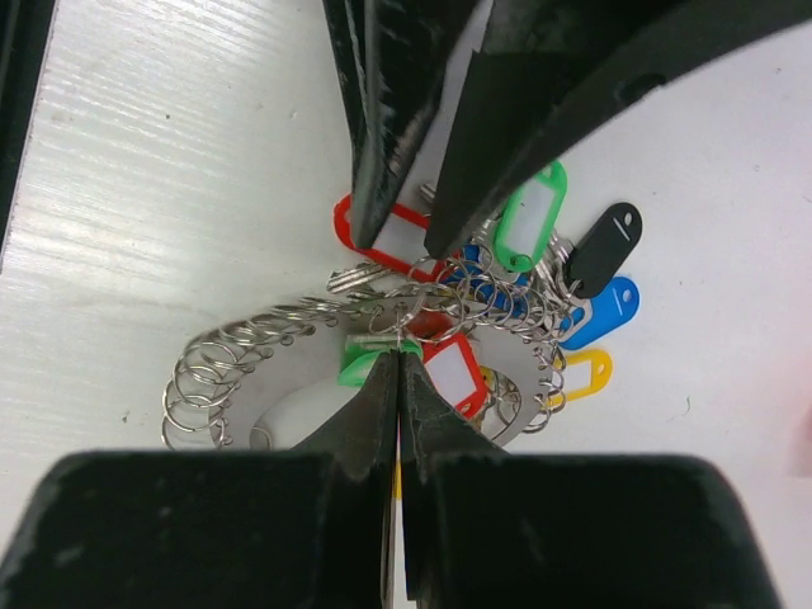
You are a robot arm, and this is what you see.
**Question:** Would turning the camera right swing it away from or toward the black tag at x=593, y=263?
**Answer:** toward

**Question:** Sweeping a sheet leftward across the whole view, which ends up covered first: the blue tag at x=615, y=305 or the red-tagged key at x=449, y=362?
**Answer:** the blue tag

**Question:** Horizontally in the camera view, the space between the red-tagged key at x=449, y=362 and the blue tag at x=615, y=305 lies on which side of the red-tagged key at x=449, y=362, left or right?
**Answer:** right

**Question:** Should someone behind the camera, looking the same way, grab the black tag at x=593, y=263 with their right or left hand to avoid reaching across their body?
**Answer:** right

